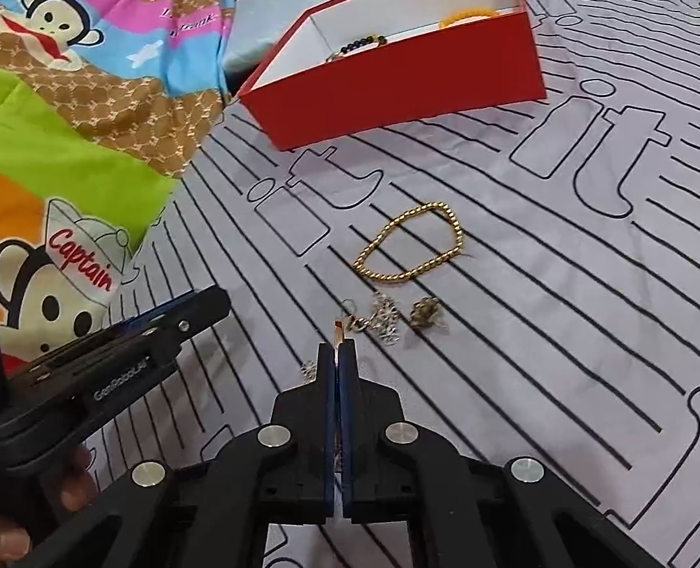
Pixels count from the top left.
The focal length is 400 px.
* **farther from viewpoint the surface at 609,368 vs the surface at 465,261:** surface at 465,261
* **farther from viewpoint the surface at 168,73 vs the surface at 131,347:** surface at 168,73
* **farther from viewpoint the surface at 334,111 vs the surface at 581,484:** surface at 334,111
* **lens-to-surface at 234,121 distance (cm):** 42.3
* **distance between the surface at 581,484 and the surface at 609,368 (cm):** 4.8
